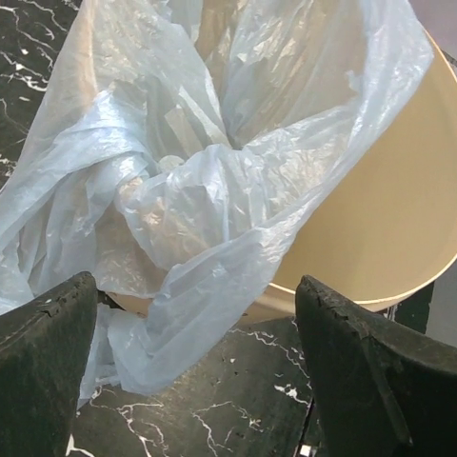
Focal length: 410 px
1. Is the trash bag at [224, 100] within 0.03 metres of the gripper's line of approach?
yep
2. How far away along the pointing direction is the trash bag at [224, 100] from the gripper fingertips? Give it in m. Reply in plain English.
Roughly 0.104 metres ahead of the tips.
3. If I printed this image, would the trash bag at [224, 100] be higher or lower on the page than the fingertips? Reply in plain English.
In the image, the trash bag at [224, 100] appears higher than the fingertips.
